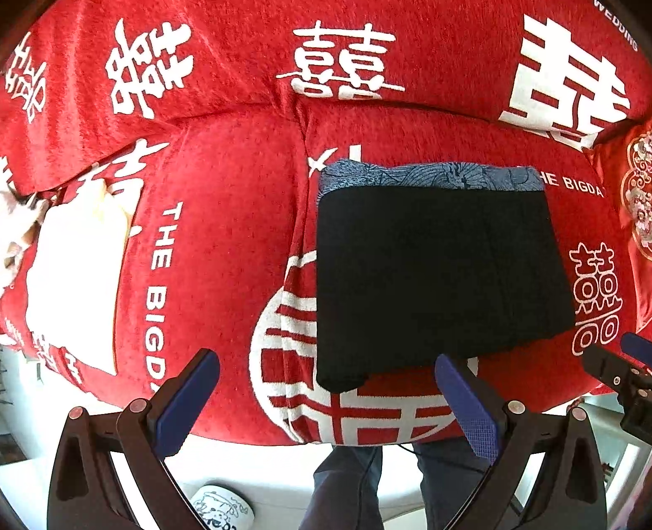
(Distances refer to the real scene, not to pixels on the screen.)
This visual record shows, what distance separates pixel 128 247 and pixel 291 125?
0.32m

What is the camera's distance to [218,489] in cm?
56.6

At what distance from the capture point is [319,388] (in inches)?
10.54

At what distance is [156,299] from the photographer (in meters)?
0.28

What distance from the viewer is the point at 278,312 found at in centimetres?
29.0

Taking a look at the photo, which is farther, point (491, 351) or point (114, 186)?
point (114, 186)

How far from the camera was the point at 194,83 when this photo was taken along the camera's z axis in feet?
0.95

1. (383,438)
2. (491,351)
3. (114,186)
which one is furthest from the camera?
(114,186)

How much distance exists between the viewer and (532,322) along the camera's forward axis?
0.611ft

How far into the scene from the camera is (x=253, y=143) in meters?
0.36

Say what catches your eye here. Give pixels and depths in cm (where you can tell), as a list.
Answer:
- blue-grey patterned band [432,177]
- white mug [223,512]
- red sofa cushion [240,225]: 31.8 cm
- folded pants [437,279]: 21.0 cm

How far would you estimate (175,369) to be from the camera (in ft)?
0.86

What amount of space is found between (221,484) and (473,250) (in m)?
1.07

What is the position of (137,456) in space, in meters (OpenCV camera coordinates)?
(-0.052, 0.052, 0.042)

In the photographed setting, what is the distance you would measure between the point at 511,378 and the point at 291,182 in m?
0.39

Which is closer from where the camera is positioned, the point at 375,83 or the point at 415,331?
the point at 415,331

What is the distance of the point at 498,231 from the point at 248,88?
37.5cm

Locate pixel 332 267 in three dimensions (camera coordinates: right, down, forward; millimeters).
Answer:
(6, 2, 224)
